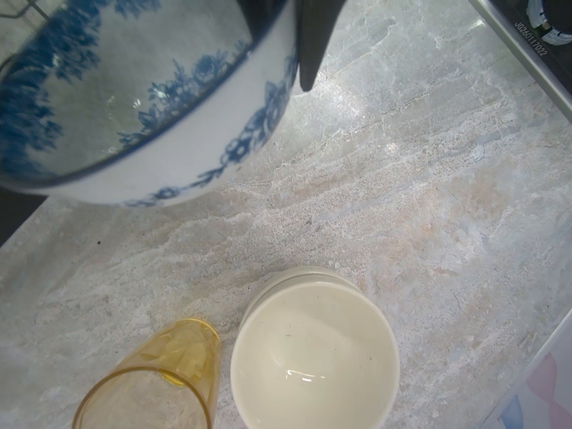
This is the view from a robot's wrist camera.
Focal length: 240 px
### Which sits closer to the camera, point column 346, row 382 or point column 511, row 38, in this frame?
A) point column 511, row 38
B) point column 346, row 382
B

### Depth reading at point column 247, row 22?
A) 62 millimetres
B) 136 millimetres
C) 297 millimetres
A

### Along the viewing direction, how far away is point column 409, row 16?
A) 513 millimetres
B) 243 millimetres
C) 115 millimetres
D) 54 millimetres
B

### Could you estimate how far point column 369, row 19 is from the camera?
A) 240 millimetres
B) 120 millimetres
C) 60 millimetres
A

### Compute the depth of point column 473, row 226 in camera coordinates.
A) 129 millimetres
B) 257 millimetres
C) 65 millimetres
B

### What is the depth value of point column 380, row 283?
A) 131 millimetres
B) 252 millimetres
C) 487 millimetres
B

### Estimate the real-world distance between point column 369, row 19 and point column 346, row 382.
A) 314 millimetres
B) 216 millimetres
A

